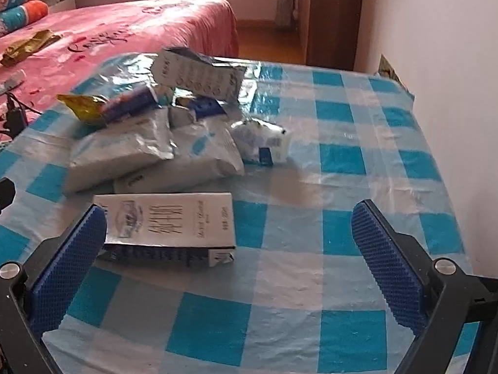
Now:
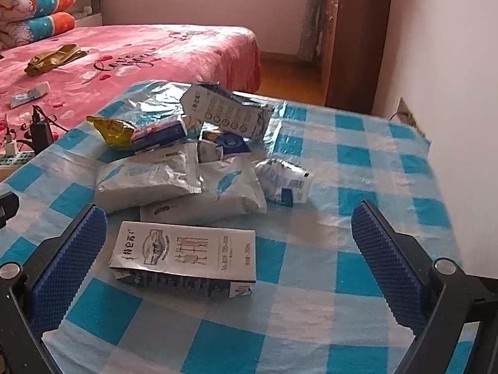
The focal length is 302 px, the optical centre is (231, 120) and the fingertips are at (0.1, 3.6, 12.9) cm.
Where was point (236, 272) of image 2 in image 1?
[214, 238]
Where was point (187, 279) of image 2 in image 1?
[163, 250]
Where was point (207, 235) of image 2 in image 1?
[181, 202]
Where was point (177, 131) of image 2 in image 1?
[147, 98]
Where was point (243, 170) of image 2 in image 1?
[217, 132]
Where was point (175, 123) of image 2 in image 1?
[144, 90]
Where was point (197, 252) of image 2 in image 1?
[171, 220]
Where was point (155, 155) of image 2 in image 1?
[125, 125]
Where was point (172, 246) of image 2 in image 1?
[145, 216]
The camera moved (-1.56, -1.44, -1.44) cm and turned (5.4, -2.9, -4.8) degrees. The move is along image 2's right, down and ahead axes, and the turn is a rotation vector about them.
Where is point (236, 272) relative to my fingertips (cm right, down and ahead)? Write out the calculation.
In image 1: (214, 238)
Lens distortion: too large to triangulate
Depth ~ 23.4 cm
Right of the camera ~ 0.4 cm
Down from the camera ~ 13.0 cm
From the fingertips = (right, down, depth) - fingertips = (0.4, 13.0, 23.4) - (0.1, 3.6, 12.9) = (0.3, 9.4, 10.5) cm
Would the fingertips close on that exact spot? no
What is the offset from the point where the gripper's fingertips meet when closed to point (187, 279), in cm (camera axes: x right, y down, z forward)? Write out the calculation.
In image 1: (163, 250)
Lens distortion: too large to triangulate
Depth ~ 22.7 cm
Right of the camera ~ -3.7 cm
Down from the camera ~ 13.4 cm
From the fingertips = (right, down, depth) - fingertips = (-3.7, 13.4, 22.7) - (0.1, 3.6, 12.9) = (-3.8, 9.8, 9.8) cm
Would the fingertips close on that exact spot? no
